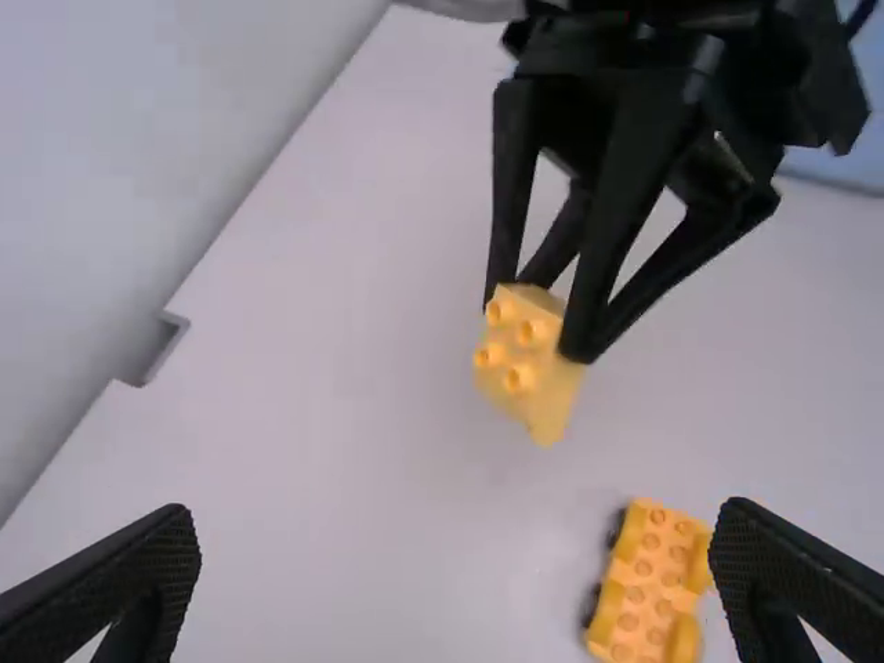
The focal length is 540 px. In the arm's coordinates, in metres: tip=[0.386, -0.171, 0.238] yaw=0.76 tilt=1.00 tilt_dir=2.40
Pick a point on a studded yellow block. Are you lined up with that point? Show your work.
Studded yellow block: pixel (522, 373)
Going straight down, the gripper lands at: (506, 619)
Gap right in the picture ≈ 0.016 m
Gap up in the picture ≈ 0.057 m
Picture right, in the arm's axes = (cos(yaw), sin(yaw)) = (cos(0.76), sin(0.76)) = (0.725, 0.689)
Picture up, in the arm's axes = (-sin(yaw), cos(yaw)) = (-0.689, 0.725)
Move = gap right · picture right + gap up · picture up = 0.016 · (0.725, 0.689) + 0.057 · (-0.689, 0.725) = (-0.028, 0.052) m
Goal = tip + move = (0.386, -0.171) + (-0.028, 0.052) = (0.358, -0.119) m
Length of the move = √((-0.028)² + 0.052²) = 0.059 m
Lined up (within 0.02 m)? 0.059 ≥ 0.02, so no
